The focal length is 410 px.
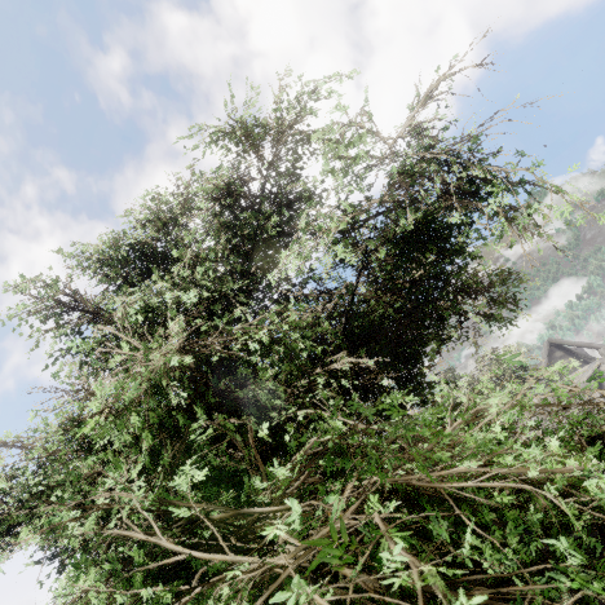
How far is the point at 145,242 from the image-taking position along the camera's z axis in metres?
6.65

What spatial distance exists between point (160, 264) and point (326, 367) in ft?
13.4

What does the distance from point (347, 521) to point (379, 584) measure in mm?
196

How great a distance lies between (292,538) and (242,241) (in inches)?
206

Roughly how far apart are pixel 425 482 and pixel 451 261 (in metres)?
5.08

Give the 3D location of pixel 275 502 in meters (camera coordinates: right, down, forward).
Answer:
(-0.14, 0.97, 1.97)

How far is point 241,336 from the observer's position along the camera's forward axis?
3608 millimetres

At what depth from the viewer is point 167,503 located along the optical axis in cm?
188

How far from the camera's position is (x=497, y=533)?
4.56ft

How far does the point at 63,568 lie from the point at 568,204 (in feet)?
22.4

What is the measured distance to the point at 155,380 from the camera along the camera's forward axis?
2.86 meters

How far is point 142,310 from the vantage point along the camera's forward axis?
556 centimetres

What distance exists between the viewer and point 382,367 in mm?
6209

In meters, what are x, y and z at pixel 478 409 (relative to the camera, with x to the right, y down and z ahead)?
(0.78, 0.48, 1.92)

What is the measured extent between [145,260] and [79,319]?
1747 mm

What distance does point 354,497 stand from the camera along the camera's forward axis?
1427 millimetres

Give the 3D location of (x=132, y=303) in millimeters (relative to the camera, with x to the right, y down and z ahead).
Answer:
(-2262, 9, 5262)

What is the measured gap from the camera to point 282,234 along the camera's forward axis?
21.2 ft
